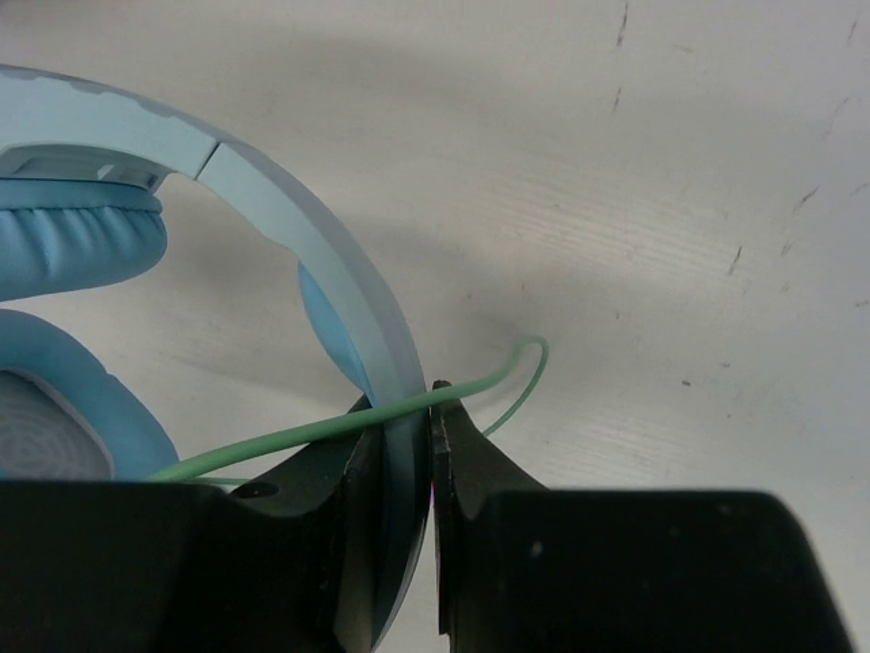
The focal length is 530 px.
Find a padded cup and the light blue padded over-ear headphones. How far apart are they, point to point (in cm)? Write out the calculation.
Padded cup: at (71, 234), depth: about 11.7 cm
Light blue padded over-ear headphones: at (89, 150), depth: about 10.8 cm
Offset across the image: about 1.8 cm
Depth offset = 11.7 - 10.8 = 0.9 cm
Straight-line distance = sqrt(offset across the image^2 + depth offset^2) = sqrt(1.8^2 + 0.9^2) = 2.0 cm
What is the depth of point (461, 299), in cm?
30.9
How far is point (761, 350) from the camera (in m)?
0.28
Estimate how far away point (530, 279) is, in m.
0.30
